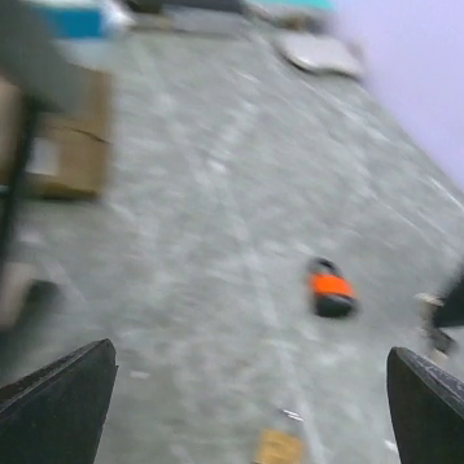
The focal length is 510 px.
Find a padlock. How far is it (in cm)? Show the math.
Pixel: (280, 449)
Opposite edges: (261, 435), (303, 448)
Apparent span = √((303 - 261)² + (448 - 435)²) = 44 px
Real span ≈ 3.8 cm
Distance = focal length × real span / apparent span = 510 × 3.8 / 44 = 44.0 cm
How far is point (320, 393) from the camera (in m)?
0.484
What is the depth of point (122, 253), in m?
0.483
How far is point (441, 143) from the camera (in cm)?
82.4
